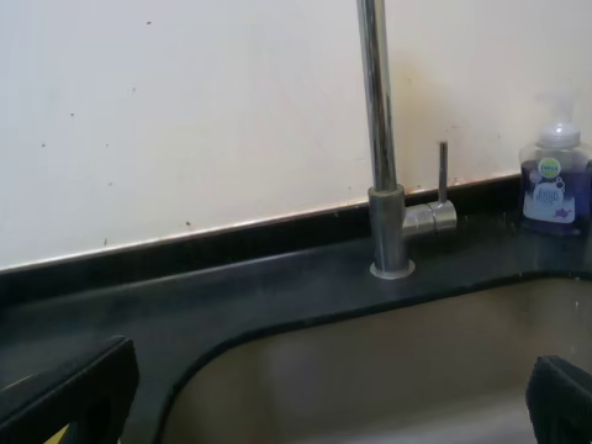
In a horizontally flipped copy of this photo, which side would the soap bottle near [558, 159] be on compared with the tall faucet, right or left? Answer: left
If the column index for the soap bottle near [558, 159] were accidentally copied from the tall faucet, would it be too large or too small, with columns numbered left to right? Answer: too small
